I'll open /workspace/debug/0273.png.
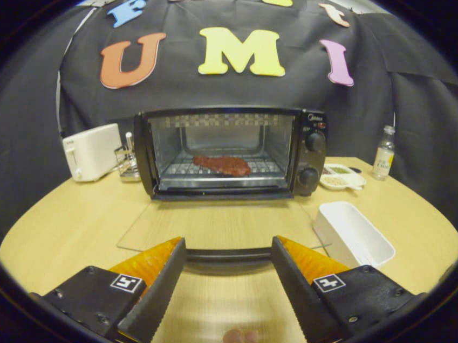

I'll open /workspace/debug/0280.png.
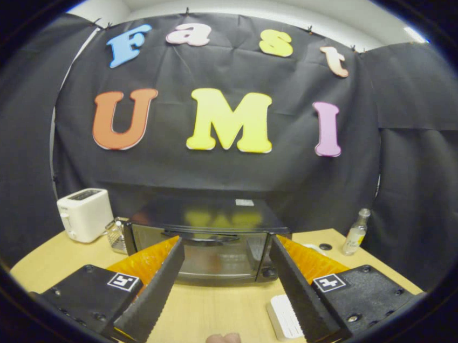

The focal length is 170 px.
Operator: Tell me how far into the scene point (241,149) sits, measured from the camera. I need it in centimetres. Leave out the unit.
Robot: 70.5
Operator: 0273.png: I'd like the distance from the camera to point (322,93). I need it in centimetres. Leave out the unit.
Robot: 61.3
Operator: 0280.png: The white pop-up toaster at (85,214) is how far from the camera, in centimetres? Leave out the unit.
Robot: 39.7
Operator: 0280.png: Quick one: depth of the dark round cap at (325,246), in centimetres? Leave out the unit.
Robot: 51.7
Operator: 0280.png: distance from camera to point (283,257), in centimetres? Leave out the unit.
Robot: 10.5
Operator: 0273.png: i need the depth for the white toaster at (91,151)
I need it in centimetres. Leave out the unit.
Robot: 39.6
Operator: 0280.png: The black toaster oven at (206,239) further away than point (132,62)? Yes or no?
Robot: no
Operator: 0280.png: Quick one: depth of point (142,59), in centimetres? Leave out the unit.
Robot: 58.6
